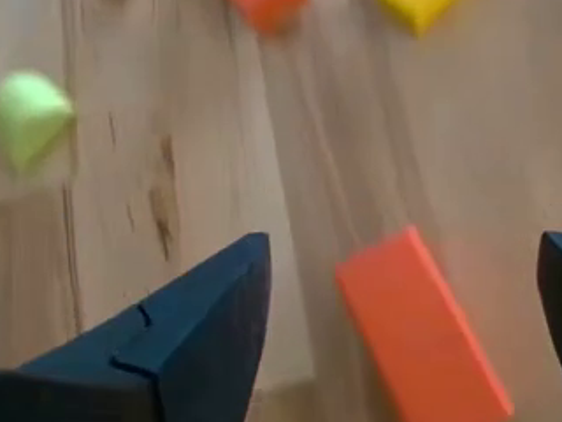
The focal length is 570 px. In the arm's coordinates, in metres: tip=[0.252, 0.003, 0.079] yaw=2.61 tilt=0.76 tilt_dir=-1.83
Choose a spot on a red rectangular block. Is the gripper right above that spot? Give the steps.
Red rectangular block: pixel (425, 341)
Going straight down, the gripper lands at: (444, 297)
Offset right in the image ≈ -0.005 m
Offset up in the image ≈ -0.012 m
Image right, in the arm's axes = (cos(yaw), sin(yaw)) = (cos(2.61), sin(2.61)) = (-0.862, 0.507)
Image up, in the arm's axes = (-sin(yaw), cos(yaw)) = (-0.507, -0.862)
Move = offset right · image right + offset up · image up = -0.005 · (-0.862, 0.507) + (-0.012) · (-0.507, -0.862) = (0.010, 0.008) m
Target = tip + move = (0.252, 0.003) + (0.010, 0.008) = (0.262, 0.011) m
Length of the move = √(0.010² + 0.008²) = 0.013 m
Lined up (within 0.02 m)? 0.013 < 0.02, so yes
